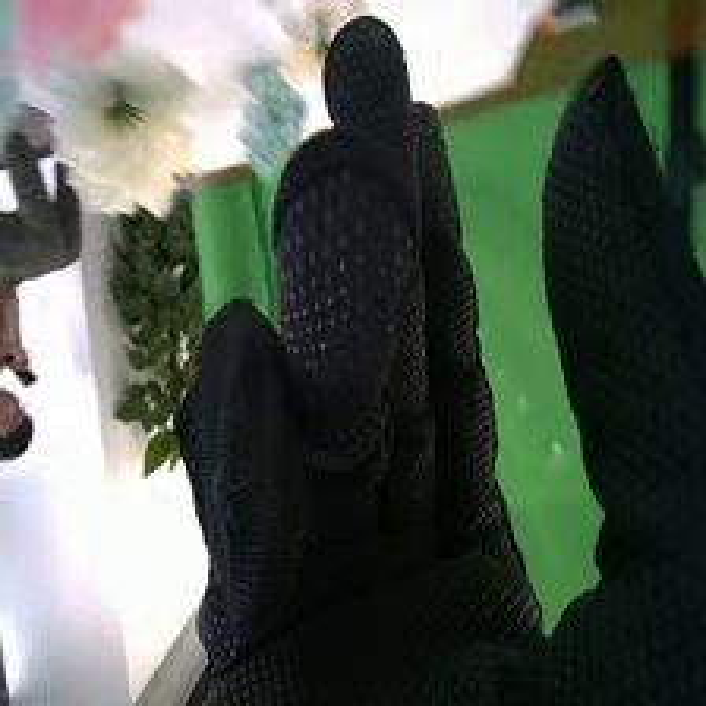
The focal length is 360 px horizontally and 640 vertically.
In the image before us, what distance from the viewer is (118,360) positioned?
2.533 m

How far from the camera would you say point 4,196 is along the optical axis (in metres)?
1.888

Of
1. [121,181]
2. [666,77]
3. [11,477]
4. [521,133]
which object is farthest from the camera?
[11,477]

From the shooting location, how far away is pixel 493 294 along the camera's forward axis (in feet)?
3.711

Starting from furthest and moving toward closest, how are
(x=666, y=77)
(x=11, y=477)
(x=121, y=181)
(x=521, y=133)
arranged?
(x=11, y=477), (x=521, y=133), (x=666, y=77), (x=121, y=181)

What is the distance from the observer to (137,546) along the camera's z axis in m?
2.610

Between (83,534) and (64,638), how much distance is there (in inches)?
18.55

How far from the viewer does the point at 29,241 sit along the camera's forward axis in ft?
6.059

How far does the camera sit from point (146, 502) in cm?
269.7

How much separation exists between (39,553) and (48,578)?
120mm

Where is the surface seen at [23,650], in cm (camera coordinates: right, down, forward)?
(-239.4, 121.6, 255.1)

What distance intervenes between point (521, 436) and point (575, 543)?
277 millimetres

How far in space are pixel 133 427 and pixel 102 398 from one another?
10.06 inches

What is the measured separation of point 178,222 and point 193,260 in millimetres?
181

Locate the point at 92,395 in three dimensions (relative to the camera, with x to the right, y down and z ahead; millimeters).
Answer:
(-1800, 173, 2410)

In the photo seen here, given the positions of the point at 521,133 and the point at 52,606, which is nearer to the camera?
the point at 521,133

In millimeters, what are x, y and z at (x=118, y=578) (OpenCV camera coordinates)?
(-1673, 900, 2477)

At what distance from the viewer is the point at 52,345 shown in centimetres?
240.2

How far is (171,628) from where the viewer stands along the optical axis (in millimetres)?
2870

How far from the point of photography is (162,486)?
2.822m

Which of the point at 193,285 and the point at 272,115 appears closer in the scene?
the point at 272,115

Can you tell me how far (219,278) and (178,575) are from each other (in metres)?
2.265

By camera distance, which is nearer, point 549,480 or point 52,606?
point 549,480
